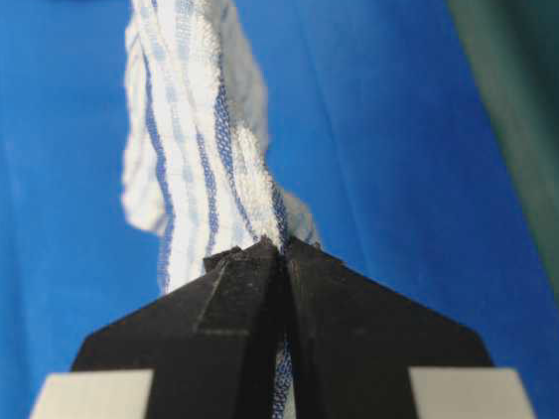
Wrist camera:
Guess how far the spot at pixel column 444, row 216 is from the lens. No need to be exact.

52 centimetres

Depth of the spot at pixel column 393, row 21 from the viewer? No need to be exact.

57 centimetres

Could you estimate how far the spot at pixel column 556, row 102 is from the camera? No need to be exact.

50 centimetres

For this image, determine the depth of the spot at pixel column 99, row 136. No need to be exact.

51 centimetres

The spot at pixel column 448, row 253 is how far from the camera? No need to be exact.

50 centimetres

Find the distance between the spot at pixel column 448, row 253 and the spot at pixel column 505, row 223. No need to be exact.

6 centimetres

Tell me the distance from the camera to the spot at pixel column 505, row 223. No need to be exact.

52 centimetres

